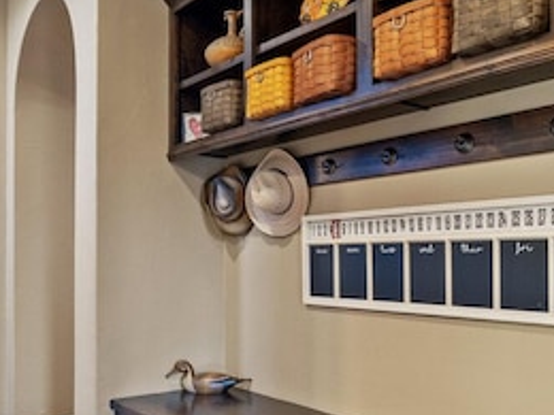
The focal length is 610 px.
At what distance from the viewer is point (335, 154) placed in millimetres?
2503

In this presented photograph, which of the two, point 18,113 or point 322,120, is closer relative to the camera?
point 322,120

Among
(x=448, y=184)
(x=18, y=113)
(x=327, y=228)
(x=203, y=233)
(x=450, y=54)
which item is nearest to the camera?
(x=450, y=54)

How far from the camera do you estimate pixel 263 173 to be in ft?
8.99

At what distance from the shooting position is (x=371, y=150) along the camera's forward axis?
2.36m

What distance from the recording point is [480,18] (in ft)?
5.44

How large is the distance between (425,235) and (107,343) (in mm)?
1464

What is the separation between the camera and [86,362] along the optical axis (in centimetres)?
273

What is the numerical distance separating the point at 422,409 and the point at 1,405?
2755mm

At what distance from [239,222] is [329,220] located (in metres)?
0.57

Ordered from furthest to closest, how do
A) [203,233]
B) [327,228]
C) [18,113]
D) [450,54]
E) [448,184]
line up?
[18,113] > [203,233] > [327,228] > [448,184] > [450,54]

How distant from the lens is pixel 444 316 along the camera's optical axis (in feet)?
6.80

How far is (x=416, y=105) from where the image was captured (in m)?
2.07

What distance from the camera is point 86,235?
279 cm

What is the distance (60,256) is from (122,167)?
135cm

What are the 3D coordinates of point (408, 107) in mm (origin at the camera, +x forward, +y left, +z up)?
(2098, -433, 325)

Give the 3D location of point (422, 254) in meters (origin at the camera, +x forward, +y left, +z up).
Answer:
(2.16, -0.51, -0.17)

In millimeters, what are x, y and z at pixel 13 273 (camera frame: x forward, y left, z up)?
(3661, 1599, -409)

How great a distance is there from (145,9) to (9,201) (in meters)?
1.57

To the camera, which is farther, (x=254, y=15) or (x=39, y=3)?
(x=39, y=3)

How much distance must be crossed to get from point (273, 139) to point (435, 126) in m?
0.73

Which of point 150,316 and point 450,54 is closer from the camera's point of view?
point 450,54

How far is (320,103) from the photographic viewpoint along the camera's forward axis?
7.12 feet
